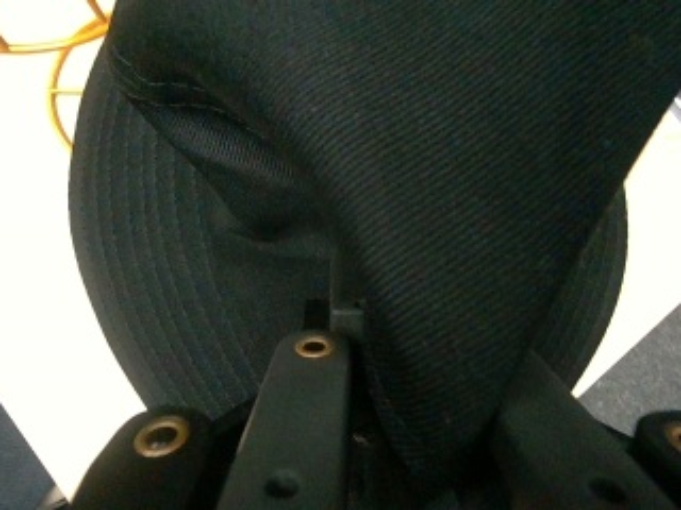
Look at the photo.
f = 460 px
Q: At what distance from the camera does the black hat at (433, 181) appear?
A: about 6.2 cm
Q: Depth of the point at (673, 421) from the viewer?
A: about 6.1 cm
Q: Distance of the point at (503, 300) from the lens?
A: about 6.3 cm
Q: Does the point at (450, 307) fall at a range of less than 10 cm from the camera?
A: yes
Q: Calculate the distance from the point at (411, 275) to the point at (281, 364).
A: about 2.7 cm
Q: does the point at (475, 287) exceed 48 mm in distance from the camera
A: yes
